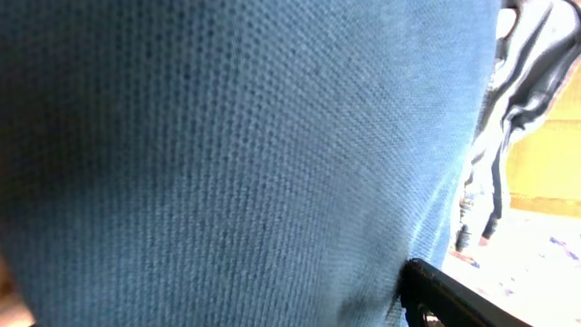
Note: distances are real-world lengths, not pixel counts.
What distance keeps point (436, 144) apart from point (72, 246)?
0.099 meters

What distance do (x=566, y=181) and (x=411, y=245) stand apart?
0.677m

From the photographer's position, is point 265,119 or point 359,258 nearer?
point 265,119

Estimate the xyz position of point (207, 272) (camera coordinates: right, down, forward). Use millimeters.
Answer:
(-19, 24, 66)

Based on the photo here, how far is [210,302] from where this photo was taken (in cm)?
6.9

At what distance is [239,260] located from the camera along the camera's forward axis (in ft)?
0.218

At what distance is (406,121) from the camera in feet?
0.271

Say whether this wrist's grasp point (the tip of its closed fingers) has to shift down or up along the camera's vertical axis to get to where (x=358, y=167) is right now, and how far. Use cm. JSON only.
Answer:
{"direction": "up", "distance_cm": 3.3}

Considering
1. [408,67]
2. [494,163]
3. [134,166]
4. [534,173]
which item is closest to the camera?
[134,166]

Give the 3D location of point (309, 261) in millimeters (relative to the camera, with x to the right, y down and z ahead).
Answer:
(4, 24, 74)

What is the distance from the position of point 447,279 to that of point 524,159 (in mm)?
662

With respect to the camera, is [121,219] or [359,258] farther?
[359,258]

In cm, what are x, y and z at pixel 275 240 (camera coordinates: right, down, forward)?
(-0.4, 1.8, 6.8)

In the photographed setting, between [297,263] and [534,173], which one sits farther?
[534,173]

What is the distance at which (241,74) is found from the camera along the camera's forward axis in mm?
56

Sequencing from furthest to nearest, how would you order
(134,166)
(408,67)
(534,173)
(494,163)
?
(534,173) > (494,163) > (408,67) > (134,166)

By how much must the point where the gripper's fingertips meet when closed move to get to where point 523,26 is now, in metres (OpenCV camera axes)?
(0.301, -0.212, 0.283)

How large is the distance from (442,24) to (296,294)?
85 mm

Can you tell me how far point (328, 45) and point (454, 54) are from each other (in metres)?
0.053

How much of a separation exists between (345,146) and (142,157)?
0.045 metres

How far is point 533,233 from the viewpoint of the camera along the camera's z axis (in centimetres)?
62.6

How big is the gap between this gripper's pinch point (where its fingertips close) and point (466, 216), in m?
0.461

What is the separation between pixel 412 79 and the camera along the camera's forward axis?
0.265 feet

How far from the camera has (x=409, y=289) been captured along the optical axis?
8.8cm

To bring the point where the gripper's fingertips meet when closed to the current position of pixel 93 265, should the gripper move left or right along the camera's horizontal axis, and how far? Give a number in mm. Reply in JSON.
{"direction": "left", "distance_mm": 38}

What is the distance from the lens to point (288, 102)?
0.062 meters

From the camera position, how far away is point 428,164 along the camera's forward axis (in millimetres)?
93
